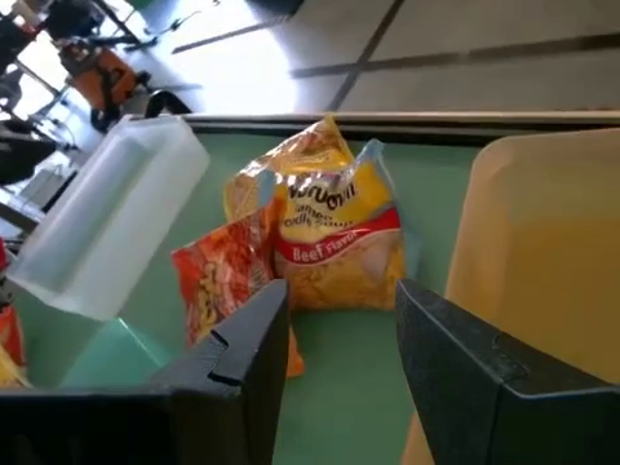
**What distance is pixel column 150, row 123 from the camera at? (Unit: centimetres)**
It's roughly 53.1 centimetres from the lens.

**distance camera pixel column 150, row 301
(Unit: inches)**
Roughly 17.8 inches from the viewpoint.

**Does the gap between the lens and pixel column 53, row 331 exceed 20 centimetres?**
Yes.

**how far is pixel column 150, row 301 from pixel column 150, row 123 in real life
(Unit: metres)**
It comes to 0.229 metres.

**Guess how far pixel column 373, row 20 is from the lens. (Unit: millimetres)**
Close to 2277 millimetres.

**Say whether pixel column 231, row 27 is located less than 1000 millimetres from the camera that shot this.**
No.

